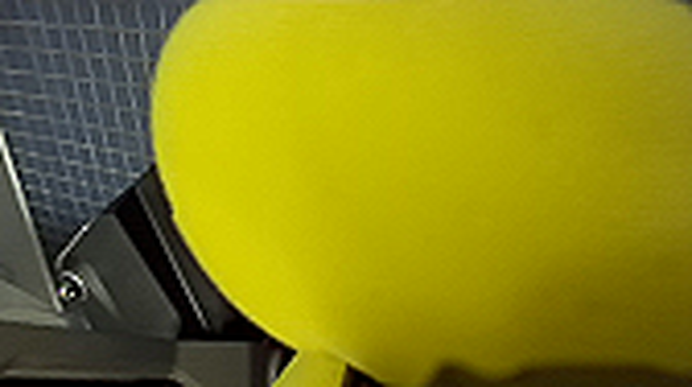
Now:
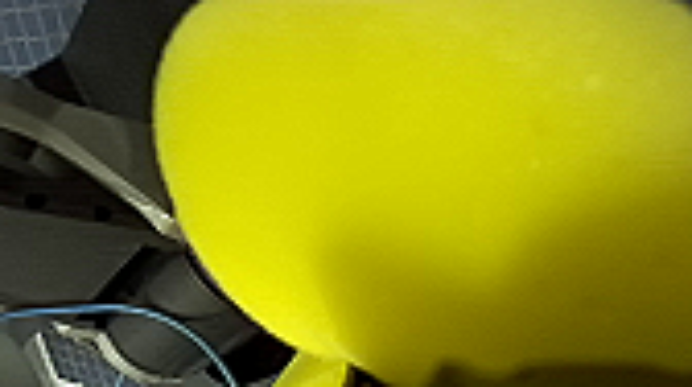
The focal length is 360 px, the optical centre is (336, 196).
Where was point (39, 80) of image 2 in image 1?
[122, 217]
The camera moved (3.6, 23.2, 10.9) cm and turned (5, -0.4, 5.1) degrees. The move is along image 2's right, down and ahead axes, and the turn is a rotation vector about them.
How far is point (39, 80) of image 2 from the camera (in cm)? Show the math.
Match in image 1: (122, 217)
Lens distortion: small
Without the rotation = (122, 217) rotated by (-5, 0.4, -5.1) degrees = (127, 268)
Parallax in y = 268 - 80 = 188 px
Pixels from centre = 268 - 196 = 72 px
Depth = (focal length * move down - pixels from centre * move ahead) / parallax = (360 * 23.2 - 72 * 10.9) / 188 = (8352 - 784.8) / 188 = 7567.2 / 188 = 40.3 cm
